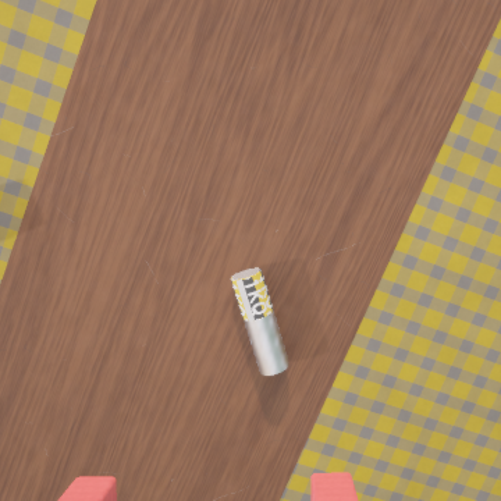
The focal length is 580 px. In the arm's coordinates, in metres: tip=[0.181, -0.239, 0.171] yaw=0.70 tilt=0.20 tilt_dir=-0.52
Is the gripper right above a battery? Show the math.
Battery: pixel (260, 322)
Going straight down, the gripper lands at: (231, 247)
Gap right in the picture ≈ 0.018 m
Gap up in the picture ≈ -0.045 m
Picture right, in the arm's axes = (cos(yaw), sin(yaw)) = (cos(0.70), sin(0.70)) = (0.765, 0.644)
Picture up, in the arm's axes = (-sin(yaw), cos(yaw)) = (-0.644, 0.765)
Move = gap right * picture right + gap up * picture up = 0.018 * (0.765, 0.644) + (-0.045) * (-0.644, 0.765) = (0.043, -0.023) m
Target = tip + move = (0.181, -0.239) + (0.043, -0.023) = (0.224, -0.262) m
Length of the move = sqrt(0.043^2 + (-0.023)^2) = 0.049 m
Lined up (within 0.02 m)? 0.049 >= 0.02, so no
